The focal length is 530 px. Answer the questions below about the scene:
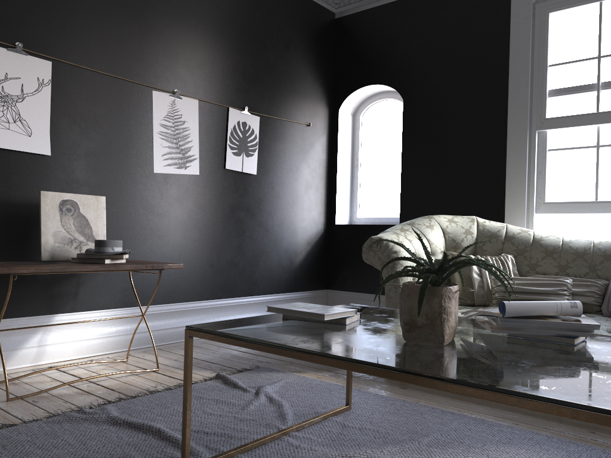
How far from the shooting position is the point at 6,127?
11.2 feet

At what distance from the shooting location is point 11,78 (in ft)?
11.2

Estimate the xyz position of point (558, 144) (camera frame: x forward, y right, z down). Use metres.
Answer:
(4.55, 2.17, -0.82)

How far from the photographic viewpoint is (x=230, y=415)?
2.63m

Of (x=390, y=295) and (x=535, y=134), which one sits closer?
(x=390, y=295)

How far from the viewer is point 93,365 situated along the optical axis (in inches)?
142

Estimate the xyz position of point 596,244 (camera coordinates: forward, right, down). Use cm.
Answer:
(386, 212, 4)

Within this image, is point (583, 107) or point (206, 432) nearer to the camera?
point (206, 432)

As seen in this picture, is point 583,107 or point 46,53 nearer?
point 46,53

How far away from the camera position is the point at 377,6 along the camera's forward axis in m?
5.76

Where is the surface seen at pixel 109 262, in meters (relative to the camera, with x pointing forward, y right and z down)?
(3.28, -1.21, 0.14)

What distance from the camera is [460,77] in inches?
203

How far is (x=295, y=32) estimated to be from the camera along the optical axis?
18.3 feet

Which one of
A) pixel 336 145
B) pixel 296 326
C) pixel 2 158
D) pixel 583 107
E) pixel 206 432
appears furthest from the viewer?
pixel 336 145

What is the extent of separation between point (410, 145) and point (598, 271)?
2330 mm

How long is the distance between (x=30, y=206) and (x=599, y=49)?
450 cm

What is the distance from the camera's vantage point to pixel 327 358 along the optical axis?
5.08 ft

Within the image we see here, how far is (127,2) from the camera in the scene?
4.06 meters

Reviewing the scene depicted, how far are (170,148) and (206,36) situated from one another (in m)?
1.09

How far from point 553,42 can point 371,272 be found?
277cm

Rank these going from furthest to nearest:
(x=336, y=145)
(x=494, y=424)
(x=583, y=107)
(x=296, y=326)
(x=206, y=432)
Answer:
(x=336, y=145), (x=583, y=107), (x=494, y=424), (x=206, y=432), (x=296, y=326)

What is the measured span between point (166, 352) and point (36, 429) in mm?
1690

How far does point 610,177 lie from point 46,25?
14.4 ft
